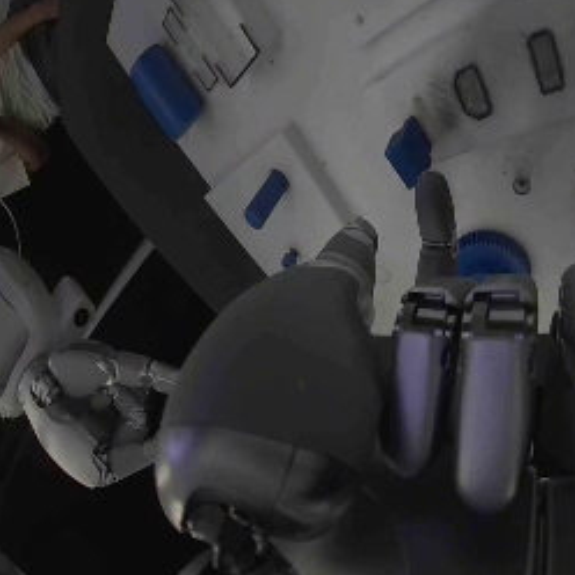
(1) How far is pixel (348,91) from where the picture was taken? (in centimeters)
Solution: 16.8 centimeters
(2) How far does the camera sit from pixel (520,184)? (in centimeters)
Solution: 12.7 centimeters
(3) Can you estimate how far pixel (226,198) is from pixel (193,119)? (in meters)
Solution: 0.073 meters
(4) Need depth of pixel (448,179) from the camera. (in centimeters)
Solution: 16.9 centimeters
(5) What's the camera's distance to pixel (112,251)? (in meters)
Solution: 1.374 meters
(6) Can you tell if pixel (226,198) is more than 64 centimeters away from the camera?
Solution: No
